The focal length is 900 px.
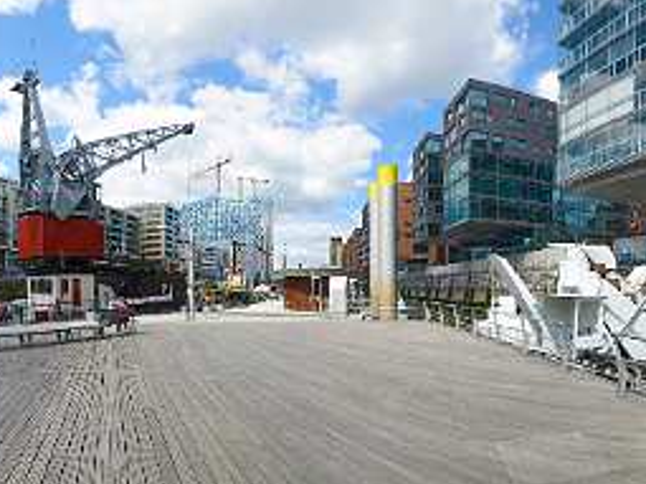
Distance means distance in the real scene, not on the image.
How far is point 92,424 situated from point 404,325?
15676 millimetres

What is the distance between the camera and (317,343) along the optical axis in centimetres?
1732

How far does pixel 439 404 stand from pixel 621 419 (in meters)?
1.74

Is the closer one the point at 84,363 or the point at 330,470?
the point at 330,470

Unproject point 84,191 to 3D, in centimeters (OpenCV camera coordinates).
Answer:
(-1667, -344, 6010)

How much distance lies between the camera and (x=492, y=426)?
8.16 m

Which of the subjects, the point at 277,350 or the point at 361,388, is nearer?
the point at 361,388

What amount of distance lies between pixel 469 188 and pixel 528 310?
57.3 metres

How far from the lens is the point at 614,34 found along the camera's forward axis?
43919 mm

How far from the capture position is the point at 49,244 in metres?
52.8

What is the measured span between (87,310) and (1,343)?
10210mm

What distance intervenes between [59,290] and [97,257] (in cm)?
2911

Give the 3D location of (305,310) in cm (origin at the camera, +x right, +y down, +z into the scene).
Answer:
(-88, 250, 3267)

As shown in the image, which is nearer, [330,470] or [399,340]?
[330,470]

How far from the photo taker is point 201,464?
6382mm

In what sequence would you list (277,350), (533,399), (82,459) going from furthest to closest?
(277,350) → (533,399) → (82,459)

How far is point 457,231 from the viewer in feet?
253

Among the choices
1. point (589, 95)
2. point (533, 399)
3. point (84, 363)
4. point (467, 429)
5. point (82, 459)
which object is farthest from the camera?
point (589, 95)

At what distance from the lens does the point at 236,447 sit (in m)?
7.05

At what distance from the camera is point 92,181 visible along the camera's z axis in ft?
199

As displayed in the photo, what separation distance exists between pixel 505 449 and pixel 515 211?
7177cm

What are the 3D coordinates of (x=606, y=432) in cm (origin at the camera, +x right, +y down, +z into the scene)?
(232, 161, 797)

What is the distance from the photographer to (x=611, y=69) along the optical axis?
44.0m
